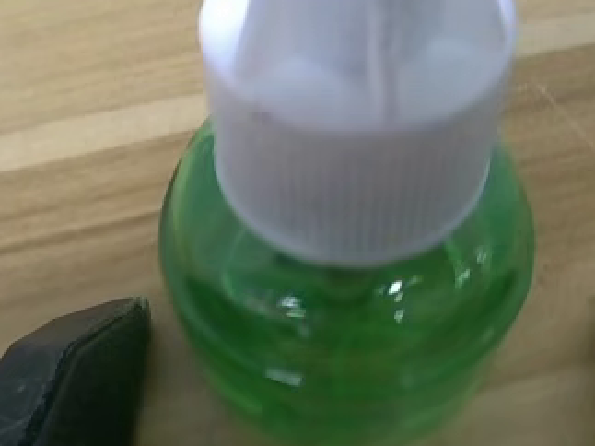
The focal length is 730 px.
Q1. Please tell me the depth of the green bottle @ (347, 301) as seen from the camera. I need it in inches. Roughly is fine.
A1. Around 3 inches.

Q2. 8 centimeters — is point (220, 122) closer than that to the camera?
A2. Yep

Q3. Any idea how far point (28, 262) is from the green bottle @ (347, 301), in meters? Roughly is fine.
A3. Estimated: 0.06 meters.

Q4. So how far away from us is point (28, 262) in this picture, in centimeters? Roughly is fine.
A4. The depth is 11 centimeters.

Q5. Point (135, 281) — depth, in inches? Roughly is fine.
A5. 4 inches from the camera.

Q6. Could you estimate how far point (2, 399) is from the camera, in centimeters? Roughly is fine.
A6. Roughly 7 centimeters from the viewpoint.

